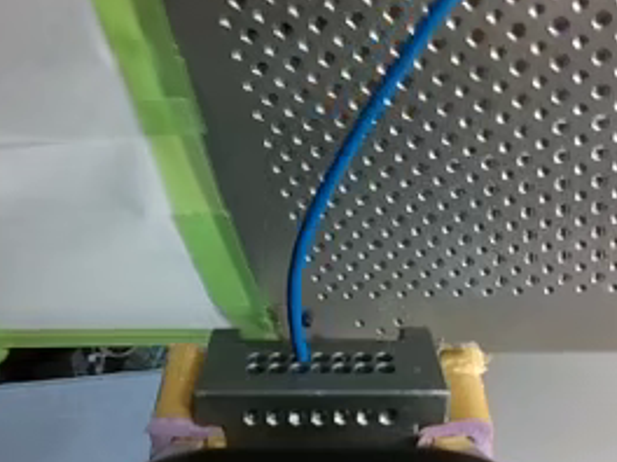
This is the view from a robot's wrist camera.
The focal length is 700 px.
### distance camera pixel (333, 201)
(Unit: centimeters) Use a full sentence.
The depth of pixel (333, 201) is 46.2cm.

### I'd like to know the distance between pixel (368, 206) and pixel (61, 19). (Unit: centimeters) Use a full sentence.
The direct distance between pixel (368, 206) and pixel (61, 19) works out to 21.4cm.

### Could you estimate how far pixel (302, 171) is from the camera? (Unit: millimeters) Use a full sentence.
Pixel (302, 171) is at a depth of 450mm.

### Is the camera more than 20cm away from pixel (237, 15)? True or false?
True.

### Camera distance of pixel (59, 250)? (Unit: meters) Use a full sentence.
From the lens, pixel (59, 250) is about 0.561m away.

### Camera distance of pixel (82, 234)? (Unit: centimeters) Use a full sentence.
Looking through the camera, pixel (82, 234) is about 54.0cm away.

